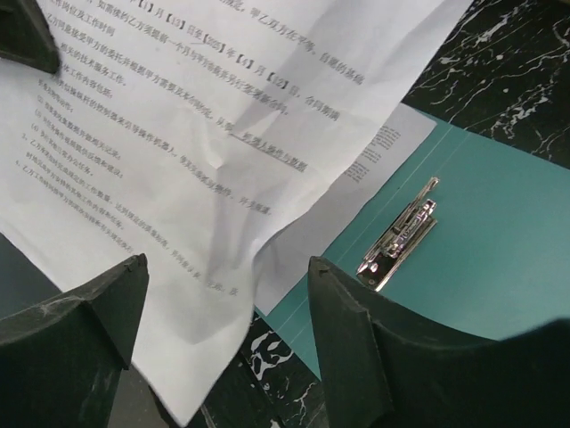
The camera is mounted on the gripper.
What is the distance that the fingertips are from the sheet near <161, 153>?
6.3 cm

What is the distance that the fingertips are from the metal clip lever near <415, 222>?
30.8 cm

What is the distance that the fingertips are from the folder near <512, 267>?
32.4 cm

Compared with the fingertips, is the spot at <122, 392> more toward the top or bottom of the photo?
bottom

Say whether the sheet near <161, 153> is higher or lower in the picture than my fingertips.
higher

